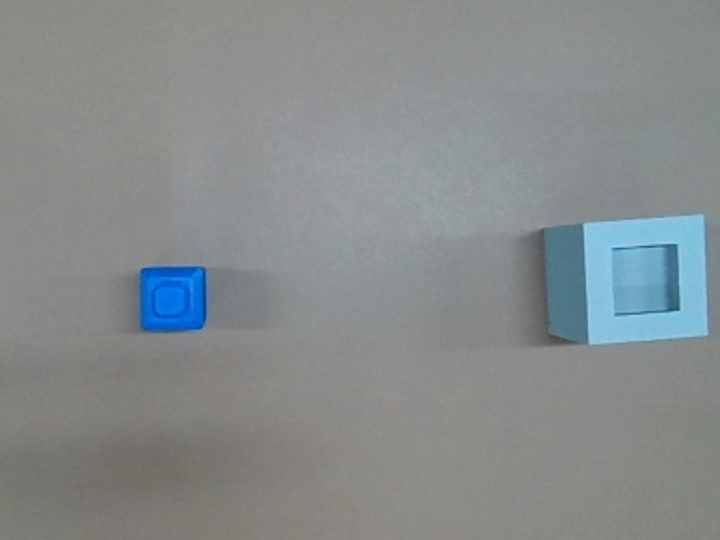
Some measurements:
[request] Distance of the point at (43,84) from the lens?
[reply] 569 mm.
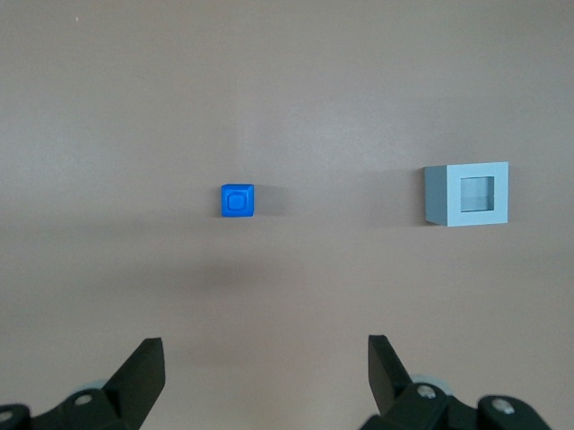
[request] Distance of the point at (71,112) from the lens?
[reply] 548 mm.
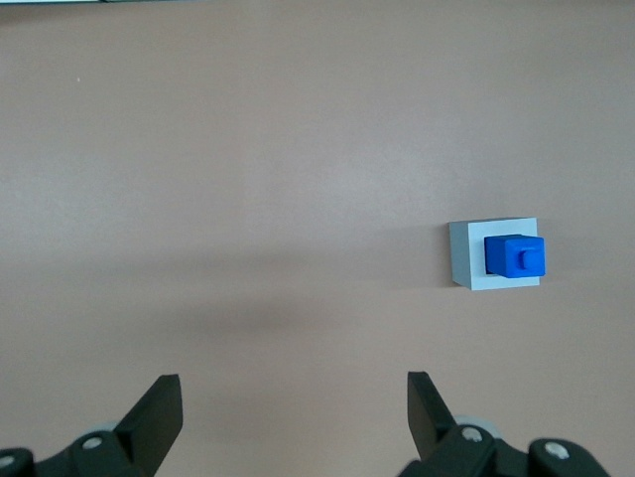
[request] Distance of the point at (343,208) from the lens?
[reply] 579 mm.
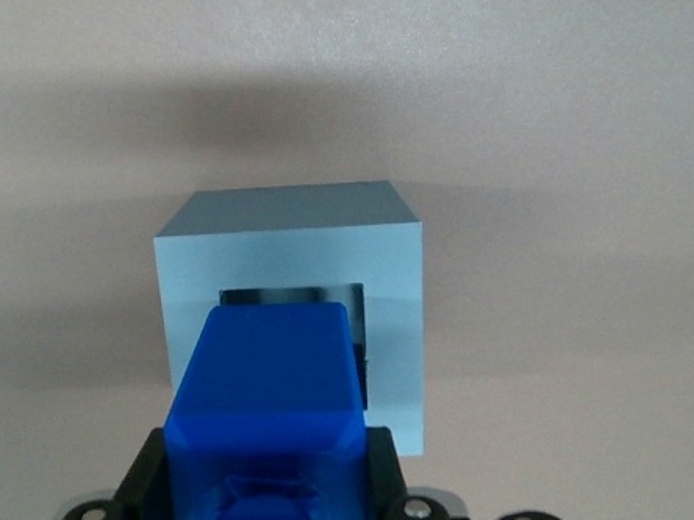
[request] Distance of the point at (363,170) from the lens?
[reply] 272 mm.
